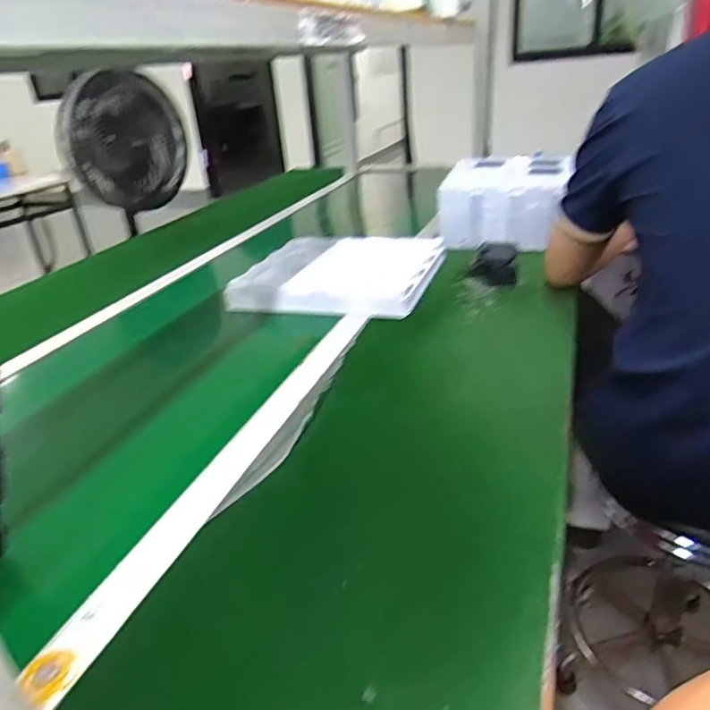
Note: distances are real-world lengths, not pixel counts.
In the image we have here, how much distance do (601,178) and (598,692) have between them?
83.2 centimetres

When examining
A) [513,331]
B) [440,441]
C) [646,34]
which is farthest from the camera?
[646,34]

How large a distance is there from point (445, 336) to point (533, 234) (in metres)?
0.296

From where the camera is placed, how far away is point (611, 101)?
2.237 ft

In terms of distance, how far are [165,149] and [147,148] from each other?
0.060 meters

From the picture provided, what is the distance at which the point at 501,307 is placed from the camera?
81.7cm

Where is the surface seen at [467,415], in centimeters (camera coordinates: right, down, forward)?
(12.2, 6.6, 60.4)

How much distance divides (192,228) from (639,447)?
1295 millimetres

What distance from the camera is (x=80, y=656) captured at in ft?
1.266

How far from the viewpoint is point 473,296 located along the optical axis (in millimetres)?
859

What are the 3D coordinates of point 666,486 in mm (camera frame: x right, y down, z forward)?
(404, 170, 721)

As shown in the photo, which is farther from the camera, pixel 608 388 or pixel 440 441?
pixel 608 388

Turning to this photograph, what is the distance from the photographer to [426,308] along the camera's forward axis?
0.851 meters

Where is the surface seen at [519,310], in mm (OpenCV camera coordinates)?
(237, -64, 797)

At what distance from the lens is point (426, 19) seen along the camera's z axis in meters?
1.217

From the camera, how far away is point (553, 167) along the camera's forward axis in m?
1.056

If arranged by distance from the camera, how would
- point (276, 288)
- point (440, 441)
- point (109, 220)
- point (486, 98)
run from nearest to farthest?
point (440, 441) < point (276, 288) < point (486, 98) < point (109, 220)

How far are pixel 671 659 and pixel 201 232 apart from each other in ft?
4.774

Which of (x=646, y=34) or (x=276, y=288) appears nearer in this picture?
(x=276, y=288)

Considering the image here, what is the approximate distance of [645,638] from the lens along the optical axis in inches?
40.42

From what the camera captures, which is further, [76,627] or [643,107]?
[643,107]

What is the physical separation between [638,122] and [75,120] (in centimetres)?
117.3

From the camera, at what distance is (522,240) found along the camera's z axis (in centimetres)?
97.0
